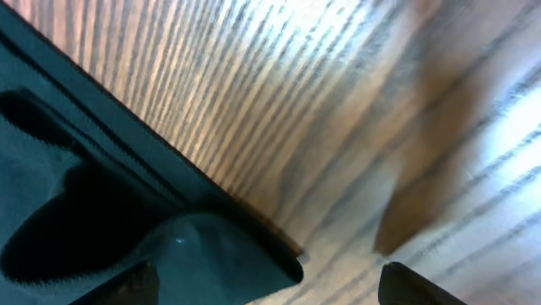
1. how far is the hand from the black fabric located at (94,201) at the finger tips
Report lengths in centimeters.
9.0 cm.
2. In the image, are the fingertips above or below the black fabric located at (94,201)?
Below.
